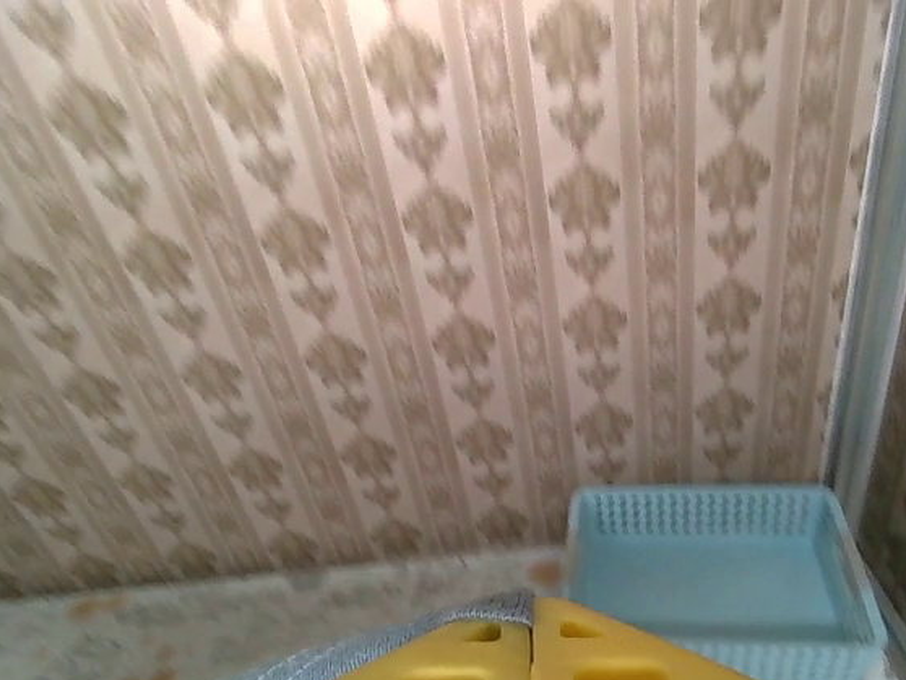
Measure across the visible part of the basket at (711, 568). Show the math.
True size ≈ 29.7 cm
Opposite edges: (565, 577), (872, 592)
Size in the image = √((872 - 565)² + (592 - 577)²) = 307 px
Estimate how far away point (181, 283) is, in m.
0.634
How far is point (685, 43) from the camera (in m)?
0.528
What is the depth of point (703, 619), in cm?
68.7
